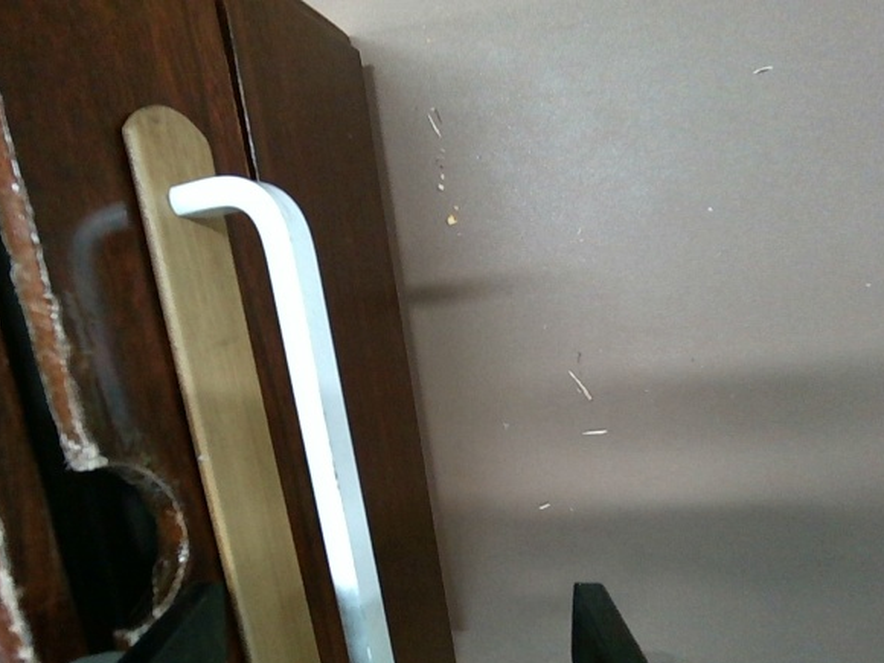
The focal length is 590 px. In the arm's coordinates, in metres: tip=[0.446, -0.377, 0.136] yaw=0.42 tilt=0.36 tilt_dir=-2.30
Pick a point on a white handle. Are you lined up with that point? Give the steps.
White handle: at (221, 194)
Going straight down, the gripper lands at: (510, 431)
Error right in the image: about -0.039 m
Error up in the image: about 0.108 m
Image right, in the arm's axes = (cos(yaw), sin(yaw)) = (cos(0.42), sin(0.42)) = (0.913, 0.408)
Image up, in the arm's axes = (-sin(yaw), cos(yaw)) = (-0.408, 0.913)
Move = error right * image right + error up * image up = -0.039 * (0.913, 0.408) + 0.108 * (-0.408, 0.913) = (-0.080, 0.083) m
Target = tip + move = (0.446, -0.377) + (-0.080, 0.083) = (0.366, -0.294) m
Length of the move = sqrt((-0.080)^2 + 0.083^2) = 0.115 m
Lined up (within 0.02 m)? 0.115 >= 0.02, so no
